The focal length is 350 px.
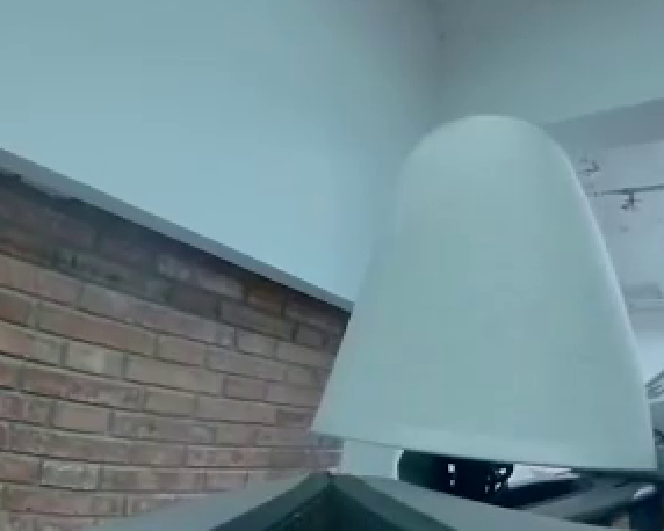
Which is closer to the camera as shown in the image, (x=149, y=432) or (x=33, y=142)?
(x=33, y=142)

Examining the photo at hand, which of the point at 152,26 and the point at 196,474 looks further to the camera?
the point at 196,474

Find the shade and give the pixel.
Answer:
(491, 295)

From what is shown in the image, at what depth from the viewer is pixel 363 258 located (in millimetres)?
999

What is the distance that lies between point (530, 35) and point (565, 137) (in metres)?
0.520

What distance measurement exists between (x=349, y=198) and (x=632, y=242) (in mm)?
3784

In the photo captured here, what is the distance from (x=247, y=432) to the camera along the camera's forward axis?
2.661 feet

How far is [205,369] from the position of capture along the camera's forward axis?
0.763 m

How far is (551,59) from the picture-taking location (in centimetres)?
115.6

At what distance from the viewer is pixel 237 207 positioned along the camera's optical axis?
727mm

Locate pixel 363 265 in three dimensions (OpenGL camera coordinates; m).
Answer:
(0.089, 0.001, -0.993)

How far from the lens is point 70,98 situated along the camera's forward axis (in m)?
0.503

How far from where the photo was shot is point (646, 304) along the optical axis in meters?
3.972

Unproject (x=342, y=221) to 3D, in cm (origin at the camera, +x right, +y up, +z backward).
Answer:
(2.8, 12.1, -95.7)

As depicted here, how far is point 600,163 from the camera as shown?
2316 mm

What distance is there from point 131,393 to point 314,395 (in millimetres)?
522

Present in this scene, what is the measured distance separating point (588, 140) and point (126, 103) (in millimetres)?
1420

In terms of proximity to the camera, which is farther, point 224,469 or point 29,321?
point 224,469
